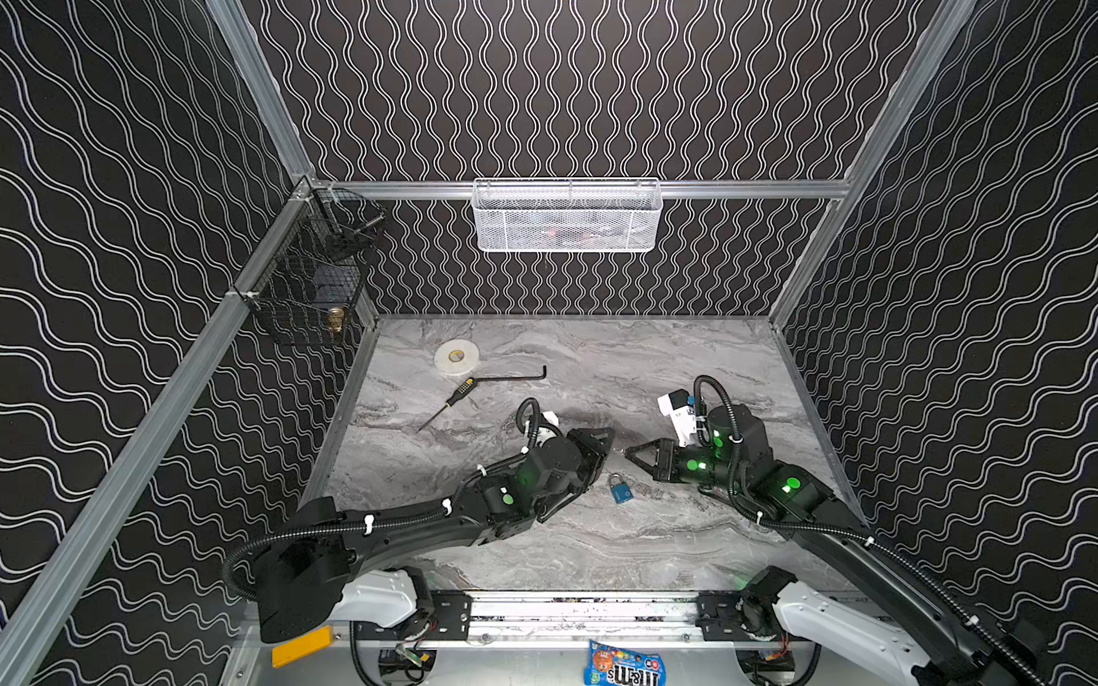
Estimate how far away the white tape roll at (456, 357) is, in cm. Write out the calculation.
Actual size ≈ 11.8 cm
Endpoints: (434, 357), (479, 357)
Size in the image = 479 - 434 = 45 px
Focal length ≈ 430 px
Depth = focal length * actual size / size in the image = 430 * 11.8 / 45 = 112.8 cm
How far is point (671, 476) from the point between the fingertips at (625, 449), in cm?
10.8
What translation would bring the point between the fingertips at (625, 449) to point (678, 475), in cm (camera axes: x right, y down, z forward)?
6.6, 2.4, -8.2
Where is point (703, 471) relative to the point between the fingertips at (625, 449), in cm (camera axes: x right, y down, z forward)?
9.4, 1.1, -11.0
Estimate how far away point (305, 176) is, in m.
0.90
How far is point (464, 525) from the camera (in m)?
0.52
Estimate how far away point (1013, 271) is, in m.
0.60
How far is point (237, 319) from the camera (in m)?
0.69
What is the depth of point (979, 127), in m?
0.66
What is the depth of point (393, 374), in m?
1.10
